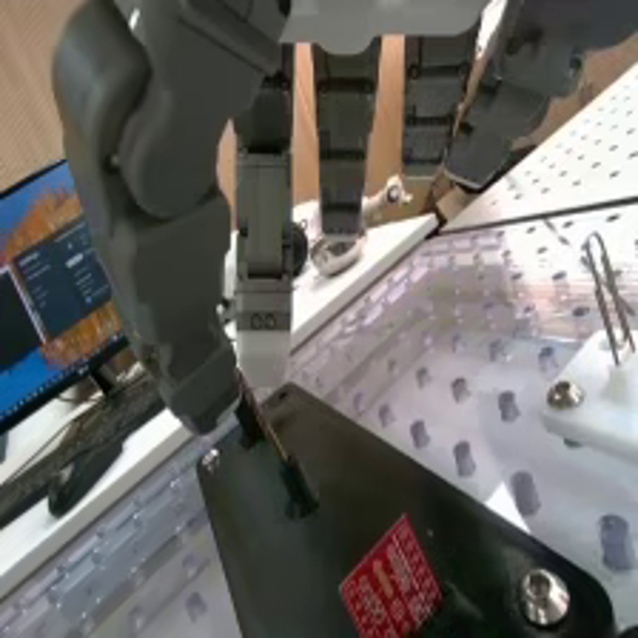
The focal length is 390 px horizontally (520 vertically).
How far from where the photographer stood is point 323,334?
11.94 inches

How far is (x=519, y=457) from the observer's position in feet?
0.40

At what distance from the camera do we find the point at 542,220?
9.99 inches

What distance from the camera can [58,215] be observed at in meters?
0.80

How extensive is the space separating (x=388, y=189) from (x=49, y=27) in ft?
6.94

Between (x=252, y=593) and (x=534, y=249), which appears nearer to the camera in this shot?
(x=252, y=593)

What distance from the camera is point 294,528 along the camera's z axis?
138 mm

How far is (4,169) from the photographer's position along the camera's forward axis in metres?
2.06

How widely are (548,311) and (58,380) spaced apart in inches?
35.68

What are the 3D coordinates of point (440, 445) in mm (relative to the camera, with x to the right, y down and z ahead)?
(44, 36, 147)

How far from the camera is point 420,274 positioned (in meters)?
0.30

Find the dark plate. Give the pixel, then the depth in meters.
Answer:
(263,556), 0.135 meters

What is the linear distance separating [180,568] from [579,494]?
15.7 cm

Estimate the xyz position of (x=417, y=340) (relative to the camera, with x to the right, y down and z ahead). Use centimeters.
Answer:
(5.3, 1.0, 22.1)

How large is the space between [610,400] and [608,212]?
145 mm

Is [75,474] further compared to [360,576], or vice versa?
[75,474]

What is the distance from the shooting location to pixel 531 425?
130mm

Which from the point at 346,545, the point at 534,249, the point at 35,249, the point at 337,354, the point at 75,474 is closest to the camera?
the point at 346,545
